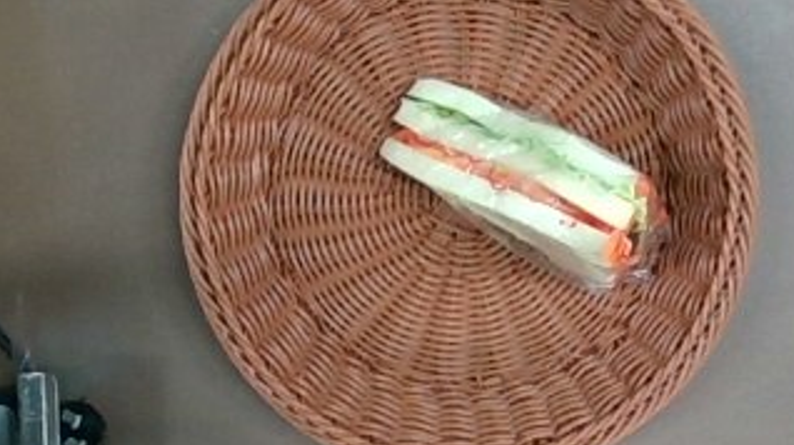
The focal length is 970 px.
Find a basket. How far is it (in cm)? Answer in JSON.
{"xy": [305, 316], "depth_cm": 54.6}
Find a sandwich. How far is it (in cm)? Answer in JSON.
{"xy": [523, 181], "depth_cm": 44.6}
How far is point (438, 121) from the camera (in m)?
0.48
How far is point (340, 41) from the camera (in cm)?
51.0
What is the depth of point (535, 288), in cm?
54.3
